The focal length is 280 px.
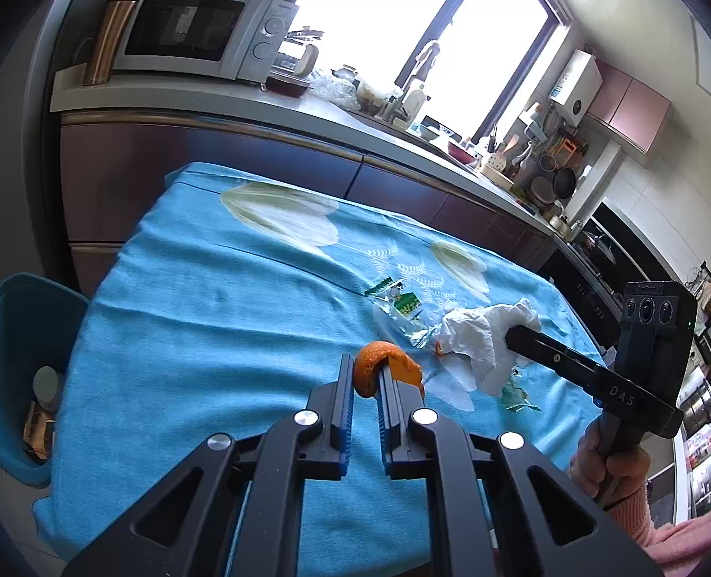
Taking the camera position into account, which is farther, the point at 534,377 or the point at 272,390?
the point at 534,377

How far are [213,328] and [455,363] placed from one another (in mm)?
232

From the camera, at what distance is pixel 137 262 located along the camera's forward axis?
184mm

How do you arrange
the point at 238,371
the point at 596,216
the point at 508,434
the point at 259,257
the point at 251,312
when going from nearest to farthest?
the point at 508,434 → the point at 238,371 → the point at 251,312 → the point at 259,257 → the point at 596,216

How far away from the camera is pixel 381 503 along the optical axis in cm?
14.6

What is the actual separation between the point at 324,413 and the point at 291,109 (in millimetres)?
568

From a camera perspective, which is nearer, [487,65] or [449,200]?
[449,200]

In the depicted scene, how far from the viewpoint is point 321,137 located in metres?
0.552

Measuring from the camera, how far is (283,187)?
363 mm

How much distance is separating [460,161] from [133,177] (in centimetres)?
130.2

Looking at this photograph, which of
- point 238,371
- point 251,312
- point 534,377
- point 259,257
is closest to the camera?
point 238,371

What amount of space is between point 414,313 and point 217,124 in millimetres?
491

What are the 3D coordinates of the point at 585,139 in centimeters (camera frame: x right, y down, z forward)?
(174.9, -115.3, 141.0)

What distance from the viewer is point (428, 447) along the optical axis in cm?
6.9

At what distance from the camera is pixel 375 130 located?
26.49 inches

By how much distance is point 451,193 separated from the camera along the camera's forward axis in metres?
0.831

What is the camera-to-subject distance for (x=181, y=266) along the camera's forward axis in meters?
0.208

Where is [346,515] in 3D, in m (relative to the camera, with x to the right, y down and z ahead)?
(-0.006, 0.138, 0.132)

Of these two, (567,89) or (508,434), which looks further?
(567,89)

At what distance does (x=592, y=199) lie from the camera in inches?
56.99

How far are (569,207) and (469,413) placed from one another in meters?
2.127

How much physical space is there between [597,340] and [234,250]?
5.771ft

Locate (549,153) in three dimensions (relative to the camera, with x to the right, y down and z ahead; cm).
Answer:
(141.3, -99.7, 155.0)
